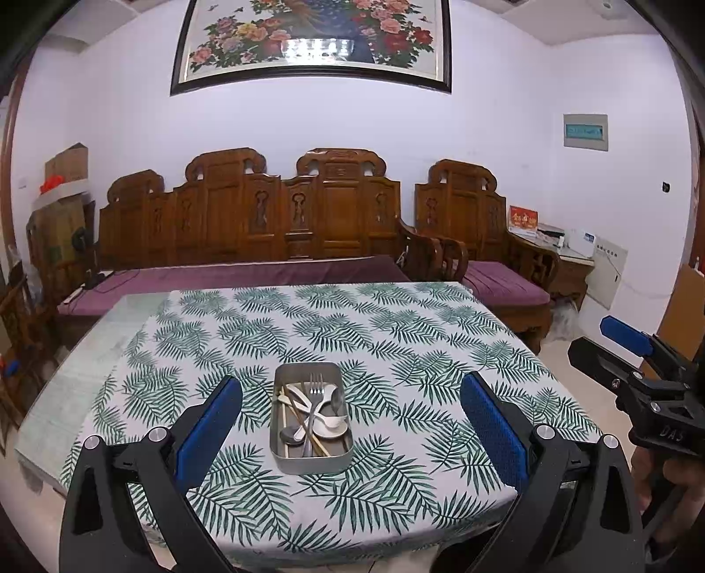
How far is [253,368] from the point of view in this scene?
1.809ft

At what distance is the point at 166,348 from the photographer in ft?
1.879

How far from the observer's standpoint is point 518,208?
1.624 meters

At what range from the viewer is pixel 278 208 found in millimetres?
1453

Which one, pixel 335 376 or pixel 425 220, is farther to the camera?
pixel 425 220

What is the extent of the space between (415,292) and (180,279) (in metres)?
1.164

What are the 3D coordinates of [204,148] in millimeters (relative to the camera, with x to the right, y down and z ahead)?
(-900, -919, 1281)

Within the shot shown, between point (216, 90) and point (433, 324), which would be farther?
point (216, 90)

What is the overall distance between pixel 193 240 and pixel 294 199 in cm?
66.7

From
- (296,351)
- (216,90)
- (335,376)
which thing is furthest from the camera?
(216,90)

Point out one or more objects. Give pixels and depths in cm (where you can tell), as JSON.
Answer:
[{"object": "fork", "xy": [315, 388], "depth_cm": 50.3}, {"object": "bare glass strip", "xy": [102, 347]}, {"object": "table", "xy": [352, 318], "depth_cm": 76.2}, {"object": "armchair", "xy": [484, 229], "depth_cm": 163.8}, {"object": "metal tray", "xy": [282, 459], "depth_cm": 31.7}, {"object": "carved wooden bench", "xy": [247, 220], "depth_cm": 143.8}]

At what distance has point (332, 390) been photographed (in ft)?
1.584

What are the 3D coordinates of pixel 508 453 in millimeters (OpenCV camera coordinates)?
(51, 50, 68)

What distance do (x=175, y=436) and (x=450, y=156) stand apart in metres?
1.862

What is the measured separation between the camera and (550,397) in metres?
0.468

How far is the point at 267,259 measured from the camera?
1.500m

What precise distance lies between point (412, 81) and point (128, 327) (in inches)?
75.07

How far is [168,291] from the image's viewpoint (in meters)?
1.101
